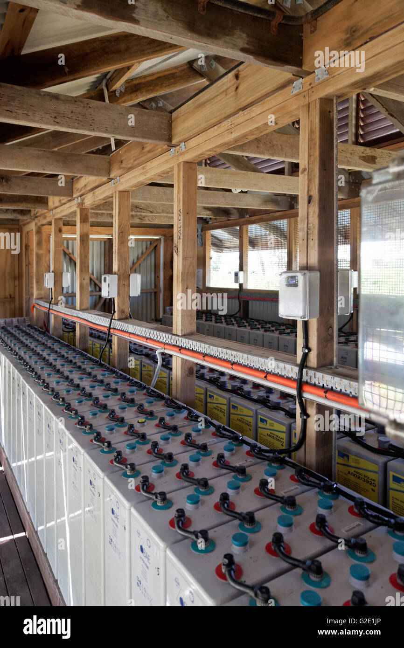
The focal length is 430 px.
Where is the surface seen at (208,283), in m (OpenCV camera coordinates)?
(0.15, -0.97, 10.30)

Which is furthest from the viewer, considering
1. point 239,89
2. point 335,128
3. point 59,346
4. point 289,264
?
point 289,264

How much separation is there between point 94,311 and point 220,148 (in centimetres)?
356

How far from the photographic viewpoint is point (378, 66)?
67.8 inches

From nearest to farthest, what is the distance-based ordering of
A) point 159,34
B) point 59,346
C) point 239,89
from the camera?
point 159,34
point 239,89
point 59,346

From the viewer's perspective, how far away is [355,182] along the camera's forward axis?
19.5ft

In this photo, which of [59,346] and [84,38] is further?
[59,346]

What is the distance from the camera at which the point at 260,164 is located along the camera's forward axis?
857cm

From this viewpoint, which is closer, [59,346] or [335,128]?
[335,128]

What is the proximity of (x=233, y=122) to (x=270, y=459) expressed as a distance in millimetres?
1957

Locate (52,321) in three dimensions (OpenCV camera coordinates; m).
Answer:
(-2.61, -0.04, 7.50)

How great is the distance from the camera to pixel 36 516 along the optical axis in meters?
3.69

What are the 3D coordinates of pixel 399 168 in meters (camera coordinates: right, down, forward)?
(0.51, -0.40, 1.11)

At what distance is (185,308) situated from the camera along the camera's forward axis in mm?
3381

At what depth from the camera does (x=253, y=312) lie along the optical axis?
9.05 m

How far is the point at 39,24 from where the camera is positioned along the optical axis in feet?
8.48

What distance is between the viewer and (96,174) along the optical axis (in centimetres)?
437

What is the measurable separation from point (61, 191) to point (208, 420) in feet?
13.6

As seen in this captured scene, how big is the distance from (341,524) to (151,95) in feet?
13.0

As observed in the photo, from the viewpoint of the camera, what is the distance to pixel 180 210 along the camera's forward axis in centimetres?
330

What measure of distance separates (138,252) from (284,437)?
993cm

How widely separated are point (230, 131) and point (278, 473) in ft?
6.62

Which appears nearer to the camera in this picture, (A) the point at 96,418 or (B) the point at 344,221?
(A) the point at 96,418
